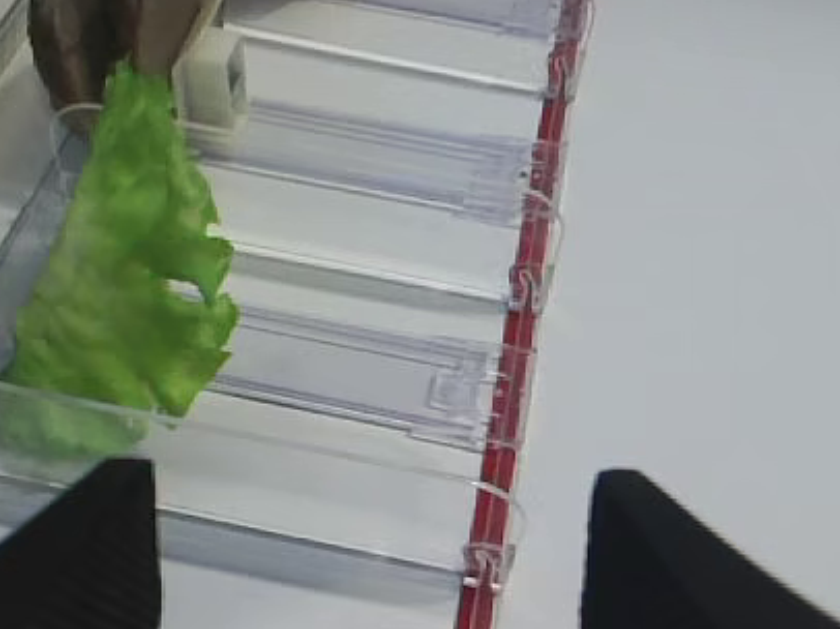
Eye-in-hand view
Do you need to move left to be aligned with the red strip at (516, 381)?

Nope

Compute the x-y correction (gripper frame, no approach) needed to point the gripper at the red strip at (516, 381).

Right: 45 mm and down: 80 mm

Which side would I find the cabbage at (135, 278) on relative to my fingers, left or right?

Left

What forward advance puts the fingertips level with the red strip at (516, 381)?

202 mm

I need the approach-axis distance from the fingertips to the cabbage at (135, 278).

156 mm

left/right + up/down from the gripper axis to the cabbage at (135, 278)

Left: 67 mm and down: 26 mm

